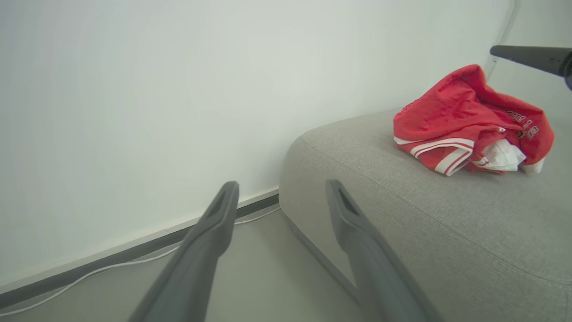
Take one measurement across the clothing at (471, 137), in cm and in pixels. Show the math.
Real size ≈ 15.4 cm
Endpoints: (445, 175), (502, 94)
Size in the image = √((502 - 445)² + (175 - 94)²) = 99 px
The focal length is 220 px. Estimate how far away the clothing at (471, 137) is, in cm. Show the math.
Distance = focal length × real size / size in the image = 220 × 15.4 / 99 = 34.2 cm
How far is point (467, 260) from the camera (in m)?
0.274
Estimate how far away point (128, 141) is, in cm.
47.3
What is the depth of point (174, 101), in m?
0.485
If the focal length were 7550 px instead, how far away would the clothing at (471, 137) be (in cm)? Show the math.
Distance = focal length × real size / size in the image = 7550 × 15.4 / 99 = 1174.4 cm
